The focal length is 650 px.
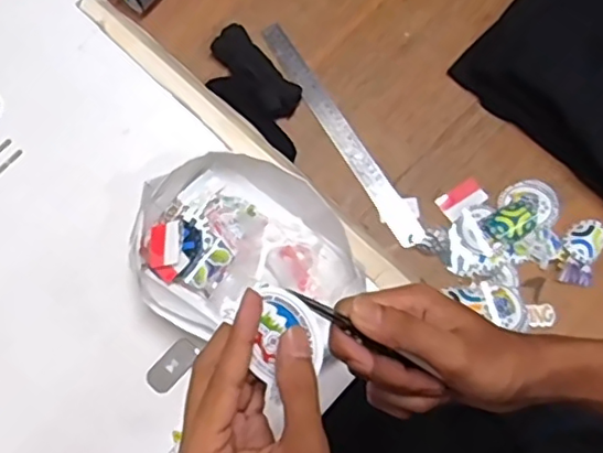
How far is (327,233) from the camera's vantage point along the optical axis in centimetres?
57.4

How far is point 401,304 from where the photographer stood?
38.1 cm

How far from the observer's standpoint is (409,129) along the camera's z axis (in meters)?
0.787

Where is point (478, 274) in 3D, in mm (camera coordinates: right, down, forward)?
(203, 56, 751)

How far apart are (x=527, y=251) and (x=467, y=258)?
2.65 inches

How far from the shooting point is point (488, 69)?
0.757 metres

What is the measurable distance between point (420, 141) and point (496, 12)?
0.653ft

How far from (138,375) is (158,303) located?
0.260ft

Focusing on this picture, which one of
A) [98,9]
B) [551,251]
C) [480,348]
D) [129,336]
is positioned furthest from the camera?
[551,251]

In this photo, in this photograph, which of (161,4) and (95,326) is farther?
(161,4)

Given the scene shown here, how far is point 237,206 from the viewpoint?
22.91 inches

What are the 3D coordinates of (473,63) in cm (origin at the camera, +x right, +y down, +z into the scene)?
(20.1, -19.1, 76.7)

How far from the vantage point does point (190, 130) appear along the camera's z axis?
1.972 ft

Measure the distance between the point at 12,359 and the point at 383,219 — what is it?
1.392ft

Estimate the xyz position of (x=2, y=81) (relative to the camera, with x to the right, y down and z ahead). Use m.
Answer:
(-0.282, -0.138, 0.606)

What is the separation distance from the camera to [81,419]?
54.4 cm

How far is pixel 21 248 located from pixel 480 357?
414 mm

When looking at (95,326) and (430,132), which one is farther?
(430,132)

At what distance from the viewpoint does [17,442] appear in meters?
0.535

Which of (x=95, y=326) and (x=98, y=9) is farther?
(x=98, y=9)

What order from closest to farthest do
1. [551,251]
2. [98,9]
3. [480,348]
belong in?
[480,348], [98,9], [551,251]

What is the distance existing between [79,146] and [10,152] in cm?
6.4

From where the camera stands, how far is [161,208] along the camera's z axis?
0.559 metres
